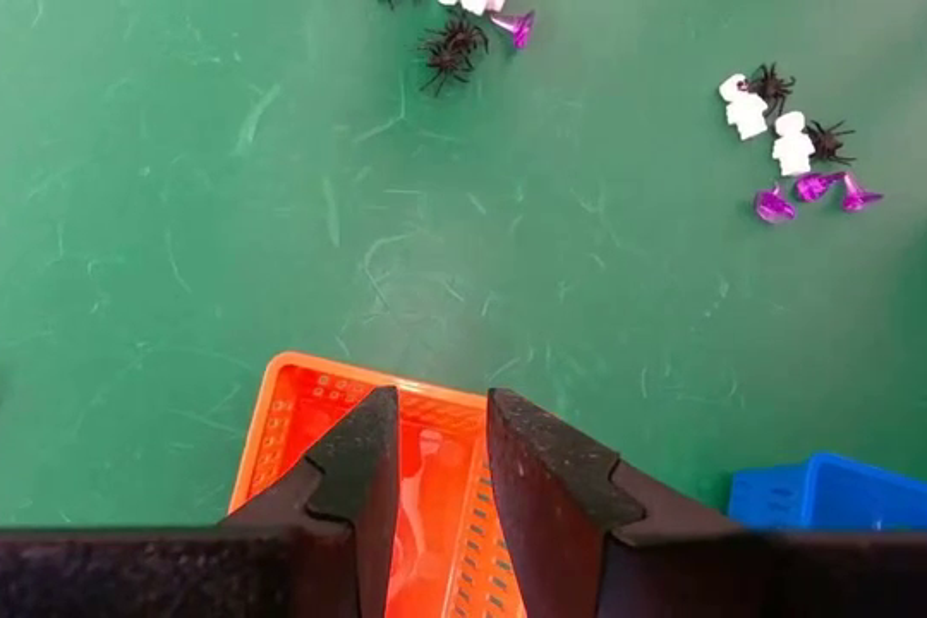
If a vertical line through the gripper splits the frame and I delete the piece holding the purple trinket at (773,206), is it the left or right piece that gets deleted?
Right.
Sliding the purple trinket at (773,206) straight sideways out of the frame, which way is the shorter trip, left or right?
Right.
